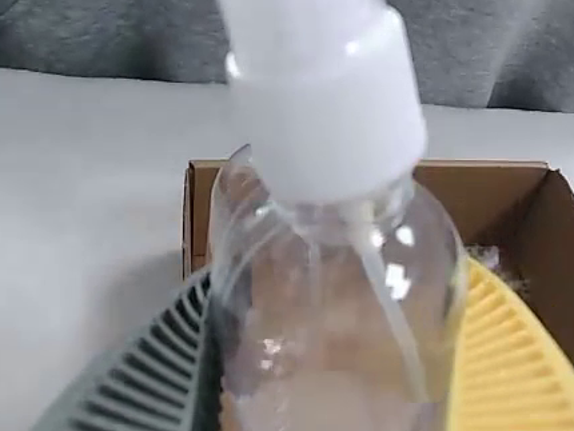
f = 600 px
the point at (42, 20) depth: 34.2 cm
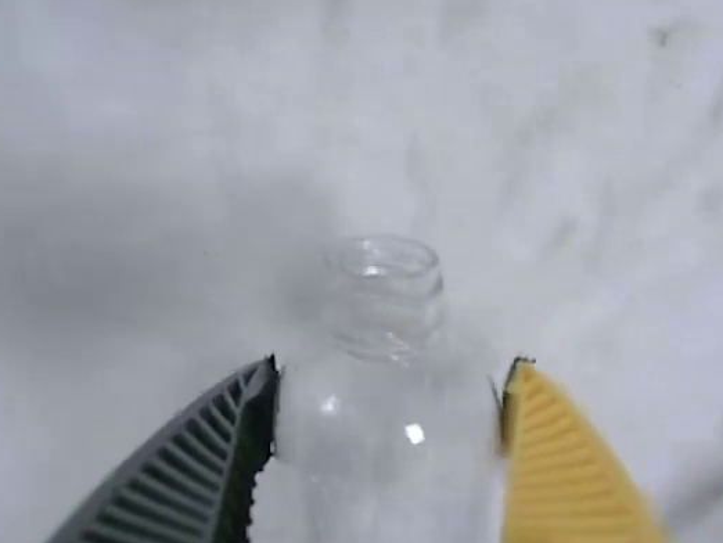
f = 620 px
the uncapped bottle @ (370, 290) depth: 12.9 cm
